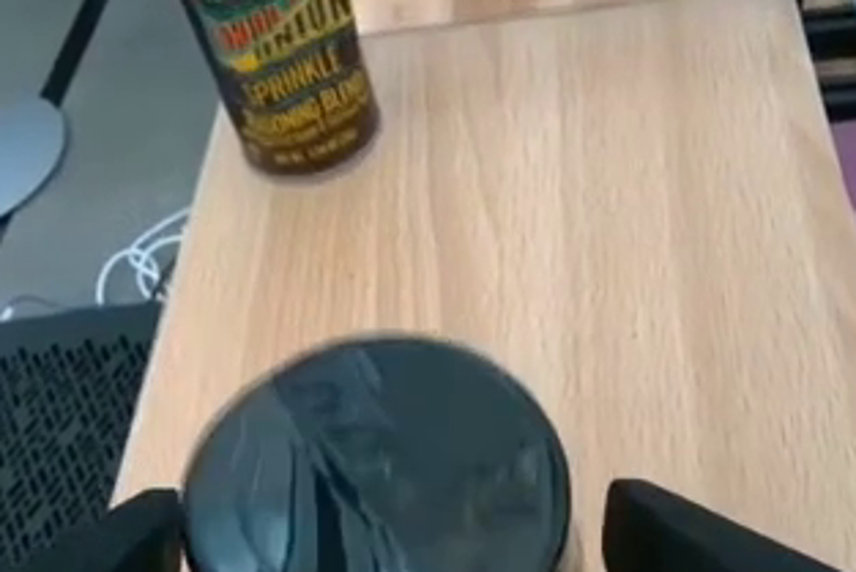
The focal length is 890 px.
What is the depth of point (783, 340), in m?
0.220
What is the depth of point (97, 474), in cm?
65.1
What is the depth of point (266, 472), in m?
0.101
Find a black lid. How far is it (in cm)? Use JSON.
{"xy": [376, 485], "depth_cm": 9.7}
